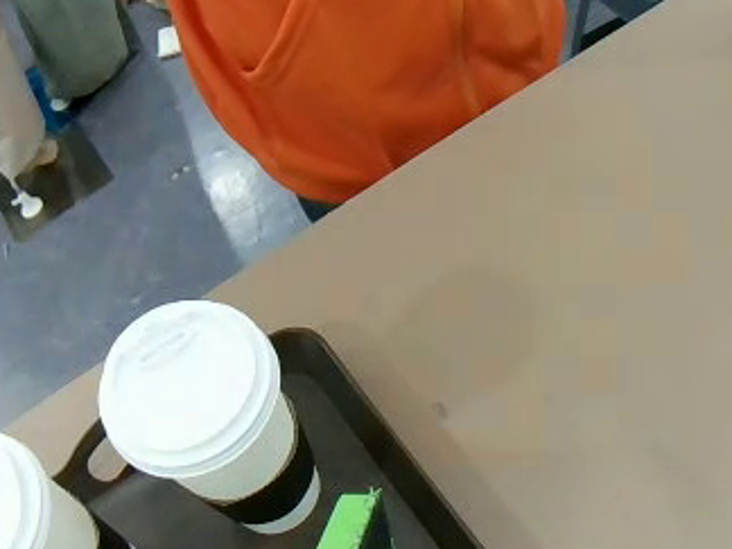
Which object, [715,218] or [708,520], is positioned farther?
[715,218]

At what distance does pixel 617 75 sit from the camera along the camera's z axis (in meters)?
0.665

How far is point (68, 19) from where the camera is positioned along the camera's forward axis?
1.891 m

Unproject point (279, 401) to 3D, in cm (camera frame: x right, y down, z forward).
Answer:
(-4.4, 6.4, 41.0)

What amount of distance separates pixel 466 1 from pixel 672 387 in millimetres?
368

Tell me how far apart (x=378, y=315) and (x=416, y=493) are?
0.141 meters

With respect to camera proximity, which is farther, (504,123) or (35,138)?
(35,138)

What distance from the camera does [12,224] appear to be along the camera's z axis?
192.7 centimetres

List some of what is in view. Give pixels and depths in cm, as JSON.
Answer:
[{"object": "white cups", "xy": [211, 410], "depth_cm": 37.0}]

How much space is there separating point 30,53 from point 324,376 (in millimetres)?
1998

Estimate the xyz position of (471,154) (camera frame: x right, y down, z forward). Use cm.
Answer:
(8.4, -9.6, 64.6)

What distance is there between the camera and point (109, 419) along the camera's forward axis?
379mm

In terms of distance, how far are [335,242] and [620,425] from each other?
0.253m

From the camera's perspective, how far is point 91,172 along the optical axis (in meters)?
1.961

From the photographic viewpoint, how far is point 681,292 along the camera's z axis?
547 millimetres

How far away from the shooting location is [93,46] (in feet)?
6.526

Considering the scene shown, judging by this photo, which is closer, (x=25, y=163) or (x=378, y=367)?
(x=378, y=367)

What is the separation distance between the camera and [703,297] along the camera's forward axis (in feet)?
1.774
